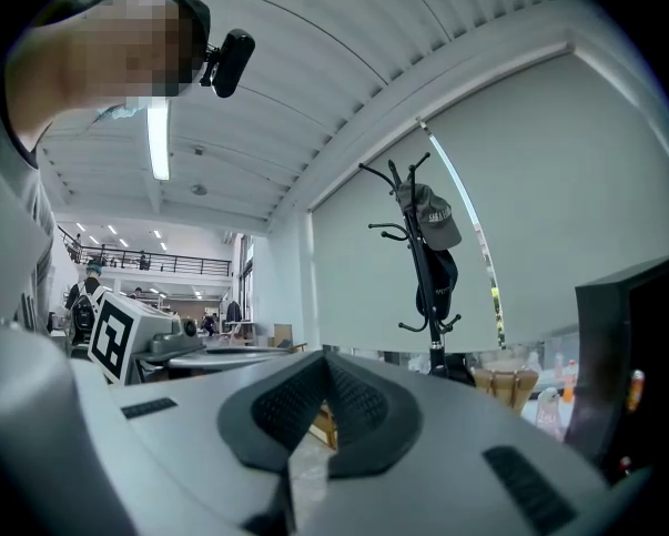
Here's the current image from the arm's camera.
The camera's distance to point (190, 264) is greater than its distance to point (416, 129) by one hundred eighty-eight centimetres.
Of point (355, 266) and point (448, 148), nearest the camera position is point (448, 148).
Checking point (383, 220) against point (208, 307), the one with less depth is point (383, 220).
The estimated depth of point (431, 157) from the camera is one hundred thirteen centimetres.
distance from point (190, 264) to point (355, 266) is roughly three hundred seventy-six centimetres
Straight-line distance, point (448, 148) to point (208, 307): four hundred seventy-one centimetres.
